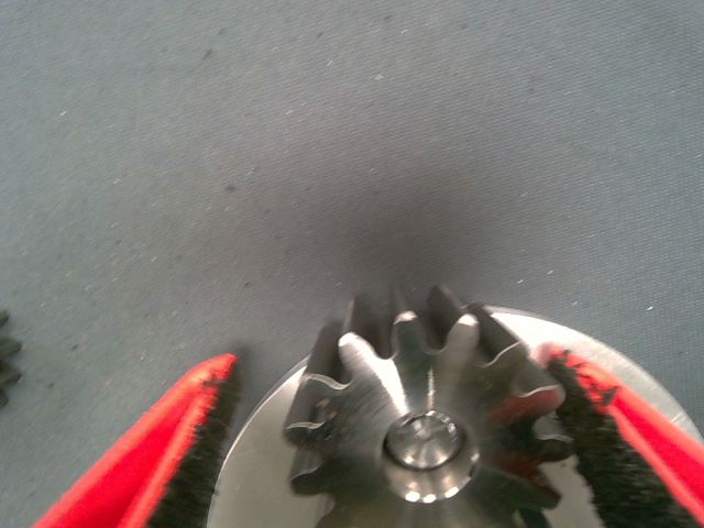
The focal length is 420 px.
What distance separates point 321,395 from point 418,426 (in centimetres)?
1.8

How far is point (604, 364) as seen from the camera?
0.348 feet

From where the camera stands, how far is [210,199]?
0.104m

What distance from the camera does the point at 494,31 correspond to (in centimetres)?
10.1

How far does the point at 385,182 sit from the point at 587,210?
53 millimetres

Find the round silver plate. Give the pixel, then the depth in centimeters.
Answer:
[264,461], 10.9 centimeters

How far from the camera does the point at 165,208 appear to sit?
0.342 ft

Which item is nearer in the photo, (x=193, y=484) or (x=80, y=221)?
(x=193, y=484)

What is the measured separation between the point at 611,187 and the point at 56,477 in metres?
0.167

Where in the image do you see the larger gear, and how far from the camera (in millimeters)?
(424,424), 75 millimeters

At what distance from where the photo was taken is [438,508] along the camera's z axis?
0.073 m

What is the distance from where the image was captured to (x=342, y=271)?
108mm

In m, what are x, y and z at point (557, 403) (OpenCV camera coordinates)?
(0.033, 0.024, 0.071)

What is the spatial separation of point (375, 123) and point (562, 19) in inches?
2.03

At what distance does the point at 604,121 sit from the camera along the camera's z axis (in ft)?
0.343

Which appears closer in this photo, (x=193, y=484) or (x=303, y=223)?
(x=193, y=484)

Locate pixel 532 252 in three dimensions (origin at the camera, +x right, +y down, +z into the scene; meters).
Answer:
(0.045, -0.001, 0.109)

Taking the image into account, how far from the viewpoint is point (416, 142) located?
0.341 ft
